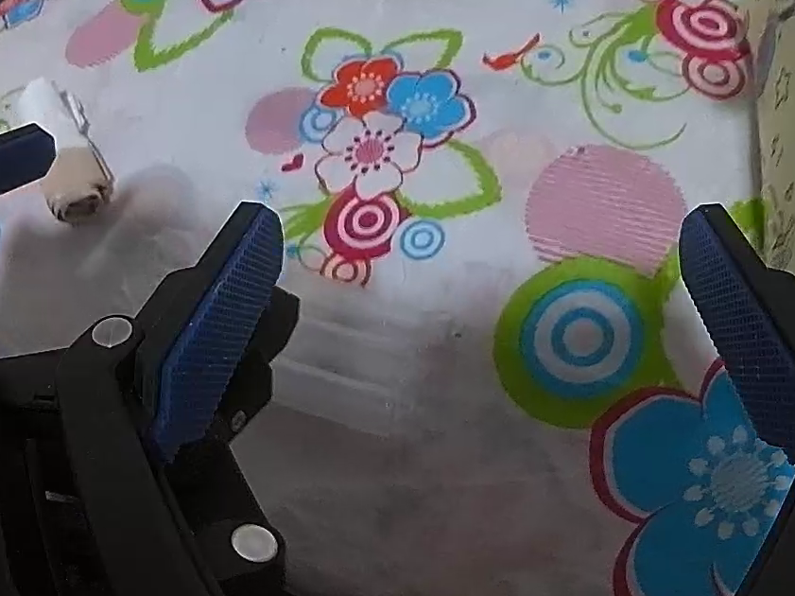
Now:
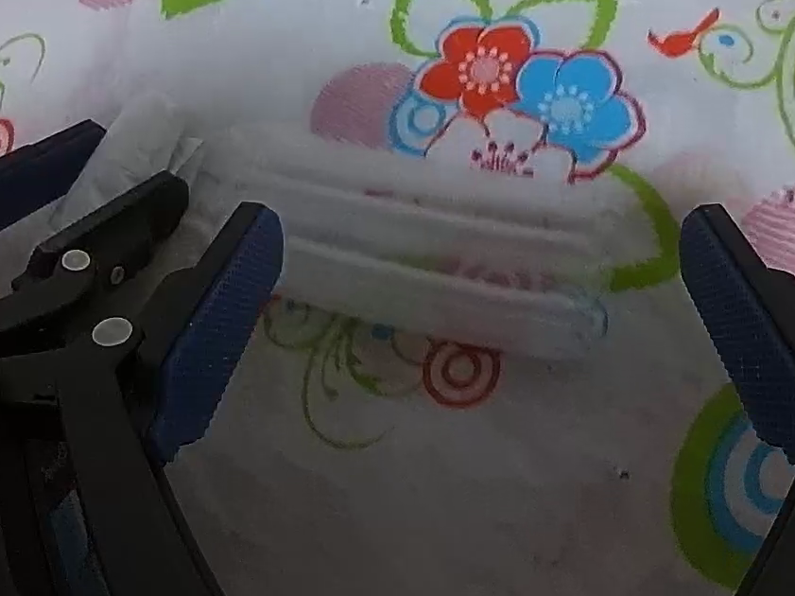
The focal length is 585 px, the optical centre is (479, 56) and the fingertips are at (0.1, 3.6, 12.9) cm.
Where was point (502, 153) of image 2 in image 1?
[374, 137]
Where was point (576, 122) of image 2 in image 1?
[426, 115]
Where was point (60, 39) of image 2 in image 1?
[52, 89]
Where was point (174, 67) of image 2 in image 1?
[145, 103]
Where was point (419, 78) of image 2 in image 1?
[319, 95]
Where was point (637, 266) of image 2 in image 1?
[464, 200]
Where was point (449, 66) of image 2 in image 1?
[340, 87]
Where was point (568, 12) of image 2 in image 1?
[426, 46]
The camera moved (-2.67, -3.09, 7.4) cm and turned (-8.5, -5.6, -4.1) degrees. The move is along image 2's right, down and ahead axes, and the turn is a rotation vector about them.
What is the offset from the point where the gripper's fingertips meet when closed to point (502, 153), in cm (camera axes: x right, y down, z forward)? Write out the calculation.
Same point in image 1: (374, 137)
Lens distortion: small
With the camera's turn undone = (374, 137) rotated by (8.5, 5.6, 4.1) degrees = (431, 44)
Disparity in y = 44 − 153 = -109 px
Pixels from centre = 44 − 56 = -12 px
Depth = (focal length × move down − pixels from centre × move ahead) / disparity = (585 × (-3.09) − (-12) × 7.4) / (-109) = (-1807.65 − (-88.8)) / (-109) = -1718.85 / (-109) = 15.8 cm
Right of the camera = (x − centre x) × depth / focal length = (502 − 479) × 15.8 / 585 = 0.6 cm
Down from the camera = (y − centre y) × depth / focal length = (153 − 56) × 15.8 / 585 = 2.6 cm
From the fingertips = (right, down, depth) − fingertips = (0.6, 2.6, 15.8) − (0.1, 3.6, 12.9) = (0.5, -1.0, 2.9) cm
Would the fingertips close on that exact spot? no
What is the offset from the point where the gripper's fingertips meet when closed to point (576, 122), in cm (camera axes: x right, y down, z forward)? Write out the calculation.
Same point in image 1: (426, 115)
Lens distortion: small
With the camera's turn undone = (426, 115) rotated by (8.5, 5.6, 4.1) degrees = (483, 26)
Disparity in y = 26 − 122 = -96 px
Pixels from centre = 26 − 56 = -30 px
Depth = (focal length × move down − pixels from centre × move ahead) / disparity = (585 × (-3.09) − (-30) × 7.4) / (-96) = (-1807.65 − (-222)) / (-96) = -1585.65 / (-96) = 16.5 cm
Right of the camera = (x − centre x) × depth / focal length = (576 − 479) × 16.5 / 585 = 2.7 cm
Down from the camera = (y − centre y) × depth / focal length = (122 − 56) × 16.5 / 585 = 1.9 cm
From the fingertips = (right, down, depth) − fingertips = (2.7, 1.9, 16.5) − (0.1, 3.6, 12.9) = (2.6, -1.7, 3.6) cm
Would the fingertips close on that exact spot? no
